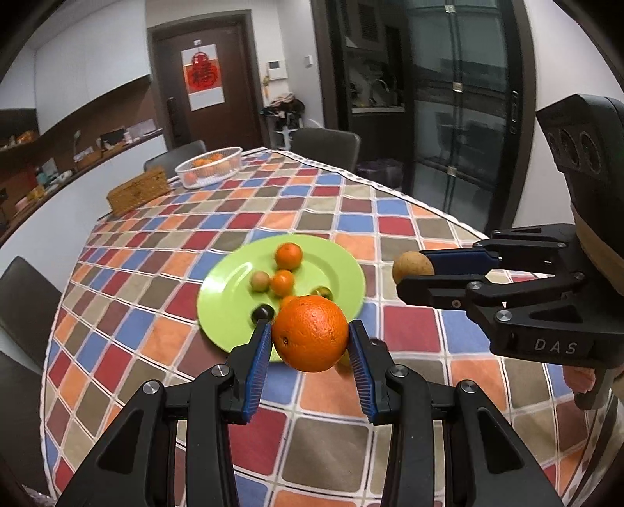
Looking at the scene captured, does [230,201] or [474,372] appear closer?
[474,372]

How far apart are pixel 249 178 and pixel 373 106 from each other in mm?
2490

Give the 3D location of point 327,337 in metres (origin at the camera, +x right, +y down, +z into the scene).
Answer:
(0.008, 0.032, 0.105)

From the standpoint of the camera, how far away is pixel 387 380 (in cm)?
7.6

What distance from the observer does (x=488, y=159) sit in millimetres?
882

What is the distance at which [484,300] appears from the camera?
9.0 cm

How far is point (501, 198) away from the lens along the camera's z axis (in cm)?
87.5

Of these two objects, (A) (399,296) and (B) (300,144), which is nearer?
(A) (399,296)

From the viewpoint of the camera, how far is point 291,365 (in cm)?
11.0

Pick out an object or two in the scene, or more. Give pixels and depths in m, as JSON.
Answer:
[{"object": "table", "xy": [331, 441], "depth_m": 0.171}, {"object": "orange", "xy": [310, 333], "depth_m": 0.105}, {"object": "green plate", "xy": [226, 284], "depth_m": 0.322}]

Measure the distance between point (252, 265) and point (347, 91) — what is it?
1890 mm

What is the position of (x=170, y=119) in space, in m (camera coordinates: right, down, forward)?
(-1.274, -1.337, 1.629)

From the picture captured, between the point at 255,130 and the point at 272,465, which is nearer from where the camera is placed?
the point at 272,465

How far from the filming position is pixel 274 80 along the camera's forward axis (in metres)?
1.78

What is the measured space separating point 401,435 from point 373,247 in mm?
343

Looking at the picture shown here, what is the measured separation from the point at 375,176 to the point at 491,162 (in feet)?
4.24

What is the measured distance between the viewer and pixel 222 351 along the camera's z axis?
254 mm

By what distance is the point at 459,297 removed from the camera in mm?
103
